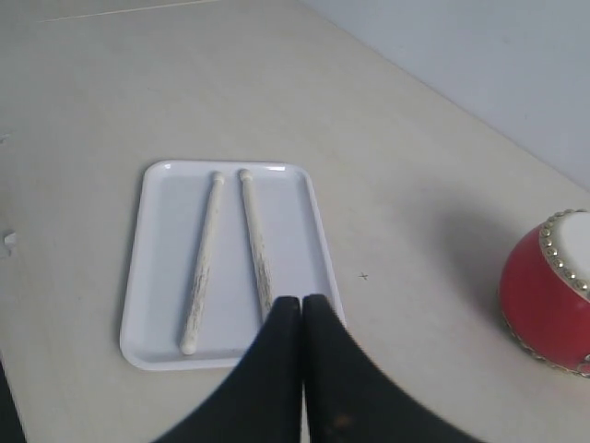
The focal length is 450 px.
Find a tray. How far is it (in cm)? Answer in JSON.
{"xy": [167, 213], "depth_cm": 49.1}
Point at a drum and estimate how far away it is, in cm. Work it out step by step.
Location: (547, 295)
Endpoints: (544, 221), (544, 361)
Apparent size = 361 - 221 = 140 px
True size ≈ 12.5 cm
Depth = focal length × true size / apparent size = 450 × 12.5 / 140 = 40.2 cm
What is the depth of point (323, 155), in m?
0.607
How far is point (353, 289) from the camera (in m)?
0.456
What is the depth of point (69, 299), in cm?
40.4
